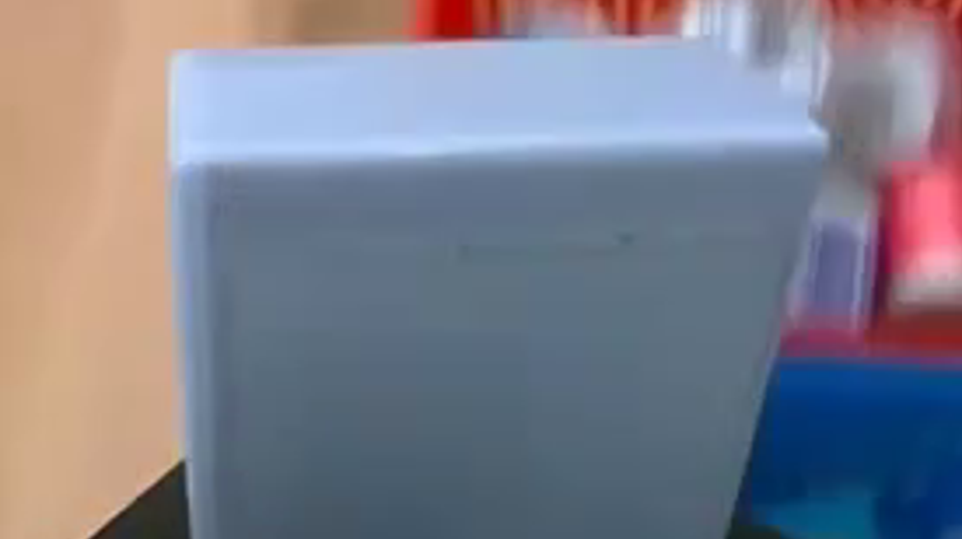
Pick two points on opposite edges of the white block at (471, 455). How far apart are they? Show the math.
Real size ≈ 3.5 cm
Opposite edges: (187, 466), (746, 446)
Apparent size = √((746 - 187)² + (466 - 446)²) = 559 px
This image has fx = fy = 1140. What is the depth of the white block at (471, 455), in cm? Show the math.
Depth = focal length × real size / apparent size = 1140 × 3.5 / 559 = 7.1 cm
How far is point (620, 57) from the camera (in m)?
0.071
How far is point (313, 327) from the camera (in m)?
0.064
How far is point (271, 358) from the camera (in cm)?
6.5
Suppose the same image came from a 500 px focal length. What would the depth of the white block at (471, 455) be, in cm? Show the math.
Depth = focal length × real size / apparent size = 500 × 3.5 / 559 = 3.1 cm
